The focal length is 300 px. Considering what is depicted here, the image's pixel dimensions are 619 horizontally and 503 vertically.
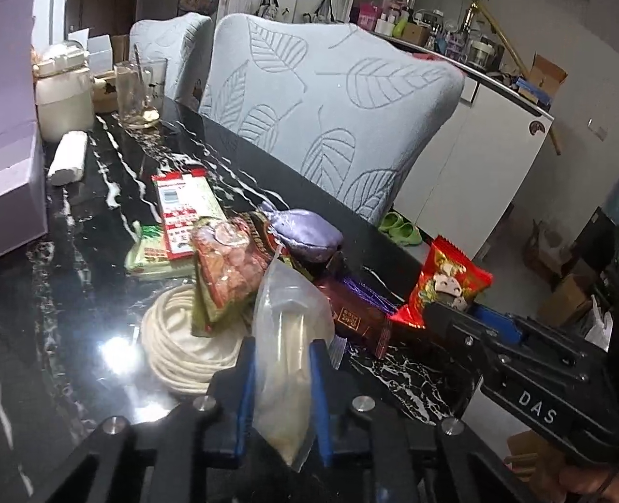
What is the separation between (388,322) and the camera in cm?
19.0

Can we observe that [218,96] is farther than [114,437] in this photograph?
Yes

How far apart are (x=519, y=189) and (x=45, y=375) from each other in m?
1.683

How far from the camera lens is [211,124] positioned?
0.435m

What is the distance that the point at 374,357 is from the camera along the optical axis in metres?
0.193

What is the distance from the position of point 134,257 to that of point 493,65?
1.762m

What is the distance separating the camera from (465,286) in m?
0.167

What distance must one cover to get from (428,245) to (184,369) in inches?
66.26

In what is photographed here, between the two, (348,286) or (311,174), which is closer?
(348,286)

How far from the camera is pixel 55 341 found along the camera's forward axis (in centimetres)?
13.6

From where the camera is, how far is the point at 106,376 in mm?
135

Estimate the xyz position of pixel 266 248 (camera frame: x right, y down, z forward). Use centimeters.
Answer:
(-2.7, -0.2, 18.7)

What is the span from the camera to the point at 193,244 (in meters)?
0.160

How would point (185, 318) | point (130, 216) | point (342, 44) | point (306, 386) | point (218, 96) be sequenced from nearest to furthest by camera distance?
point (306, 386) < point (185, 318) < point (130, 216) < point (342, 44) < point (218, 96)

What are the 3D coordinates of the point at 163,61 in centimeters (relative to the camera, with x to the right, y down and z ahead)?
(-21.0, -29.4, 34.1)

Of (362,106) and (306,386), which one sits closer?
(306,386)

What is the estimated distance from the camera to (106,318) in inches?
6.37

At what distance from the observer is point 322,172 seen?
1.304 feet

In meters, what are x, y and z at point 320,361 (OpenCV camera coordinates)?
(0.005, 0.040, 0.103)

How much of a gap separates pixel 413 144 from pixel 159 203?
278 millimetres

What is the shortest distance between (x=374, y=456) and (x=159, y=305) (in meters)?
0.143

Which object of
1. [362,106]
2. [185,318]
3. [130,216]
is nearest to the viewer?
[185,318]

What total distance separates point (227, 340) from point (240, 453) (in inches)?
3.95
